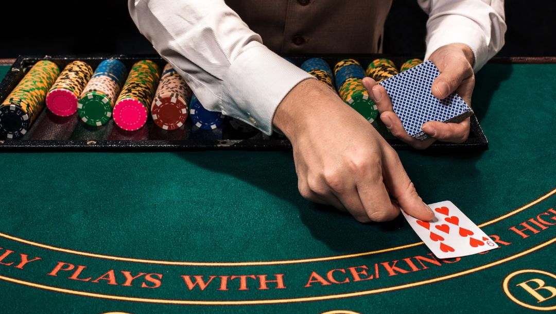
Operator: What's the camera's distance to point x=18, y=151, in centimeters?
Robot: The camera is 88.1 centimeters from point x=18, y=151.
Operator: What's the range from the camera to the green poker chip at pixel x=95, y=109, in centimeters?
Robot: 91.4 centimeters.
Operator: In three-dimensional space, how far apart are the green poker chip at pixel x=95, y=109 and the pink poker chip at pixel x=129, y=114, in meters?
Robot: Estimated: 0.038 meters.
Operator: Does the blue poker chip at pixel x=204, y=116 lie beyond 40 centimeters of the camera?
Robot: yep
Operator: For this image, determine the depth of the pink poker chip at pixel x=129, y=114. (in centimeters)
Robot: About 91.3 centimeters.
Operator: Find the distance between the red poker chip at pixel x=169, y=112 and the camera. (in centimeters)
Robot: Estimated at 91.3 centimeters.
